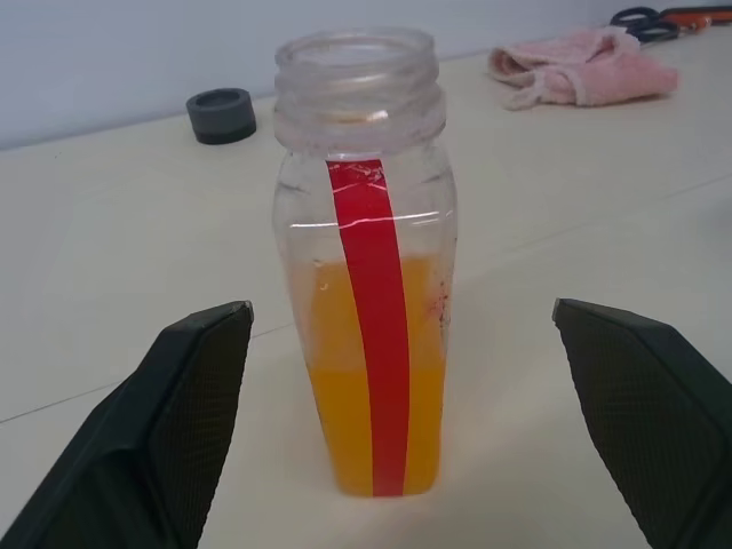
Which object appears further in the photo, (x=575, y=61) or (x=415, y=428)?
(x=575, y=61)

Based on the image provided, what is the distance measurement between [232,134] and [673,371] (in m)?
0.44

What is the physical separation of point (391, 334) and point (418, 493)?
0.09 m

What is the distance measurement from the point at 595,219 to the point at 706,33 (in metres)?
0.51

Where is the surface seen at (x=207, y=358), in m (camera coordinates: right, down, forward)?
(-0.026, 0.013, 0.074)

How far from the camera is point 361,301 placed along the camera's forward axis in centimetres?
11.0

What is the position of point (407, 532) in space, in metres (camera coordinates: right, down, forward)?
(0.015, 0.092, 0.164)

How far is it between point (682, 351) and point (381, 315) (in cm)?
6.2

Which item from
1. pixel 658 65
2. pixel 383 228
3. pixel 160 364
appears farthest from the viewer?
pixel 658 65

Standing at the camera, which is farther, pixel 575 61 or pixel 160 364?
pixel 575 61

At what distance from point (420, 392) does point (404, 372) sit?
12 mm

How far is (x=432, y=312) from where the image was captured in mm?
115

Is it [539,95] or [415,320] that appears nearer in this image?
[415,320]

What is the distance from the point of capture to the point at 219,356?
79mm

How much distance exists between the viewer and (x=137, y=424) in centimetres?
5.8

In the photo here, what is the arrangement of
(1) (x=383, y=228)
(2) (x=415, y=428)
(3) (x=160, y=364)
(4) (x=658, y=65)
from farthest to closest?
(4) (x=658, y=65), (2) (x=415, y=428), (1) (x=383, y=228), (3) (x=160, y=364)

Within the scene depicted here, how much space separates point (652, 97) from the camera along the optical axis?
0.45m

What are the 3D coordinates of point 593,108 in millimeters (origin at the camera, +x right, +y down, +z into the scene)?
(221, -168, 441)

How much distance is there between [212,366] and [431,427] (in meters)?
0.09

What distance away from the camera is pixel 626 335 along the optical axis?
2.99 inches

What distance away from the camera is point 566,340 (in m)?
0.10

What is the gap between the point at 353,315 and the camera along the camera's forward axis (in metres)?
0.11

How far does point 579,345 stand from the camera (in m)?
0.09
